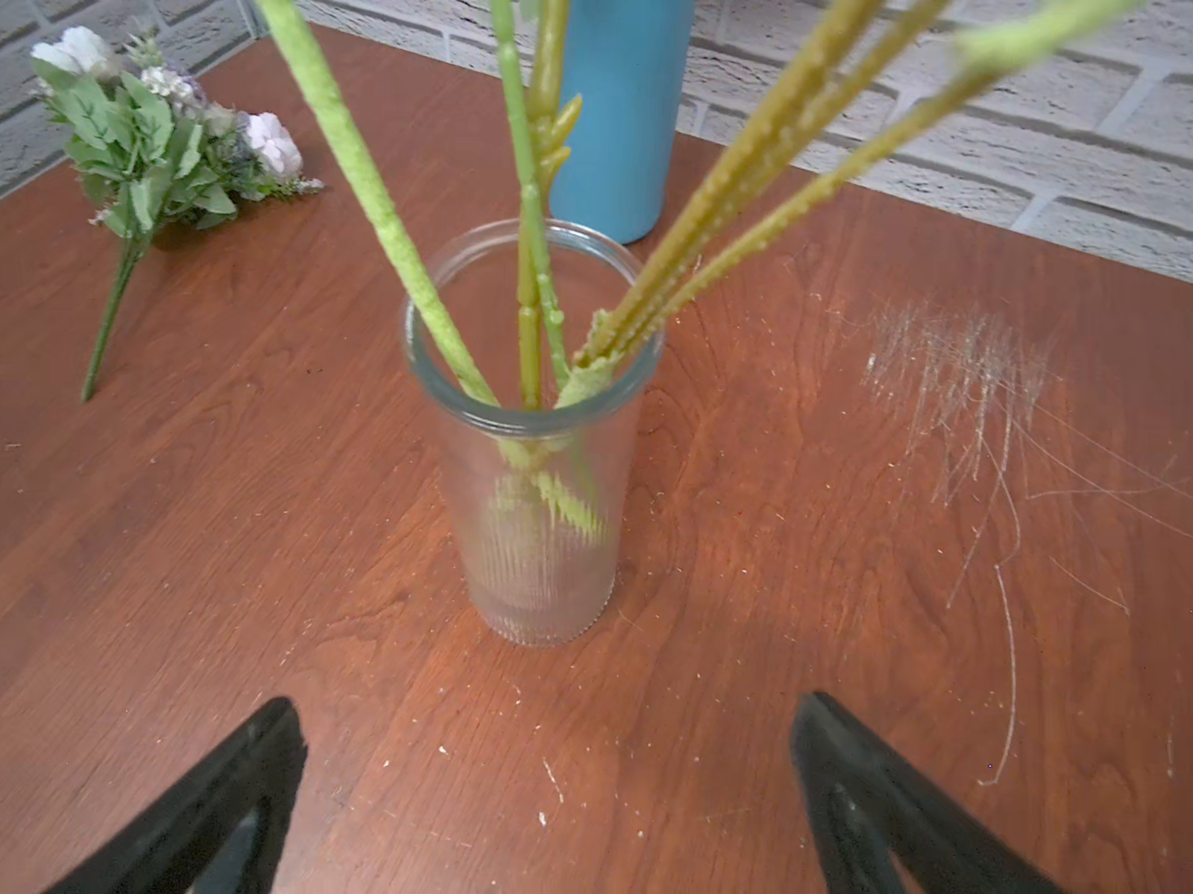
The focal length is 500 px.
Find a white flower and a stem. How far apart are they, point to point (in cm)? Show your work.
White flower: at (269, 138), depth ~ 44.3 cm
Stem: at (135, 246), depth ~ 39.8 cm
Gap across the image ~ 13.4 cm
Depth gap = 44.3 - 39.8 = 4.5 cm
Total distance = sqrt(gap across the image**2 + depth gap**2) = sqrt(13.4**2 + 4.5**2) = 14.1 cm
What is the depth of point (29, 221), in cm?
45.9
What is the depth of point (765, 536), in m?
0.306
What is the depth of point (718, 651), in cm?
27.4
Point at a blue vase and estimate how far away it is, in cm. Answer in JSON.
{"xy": [627, 39], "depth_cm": 30.6}
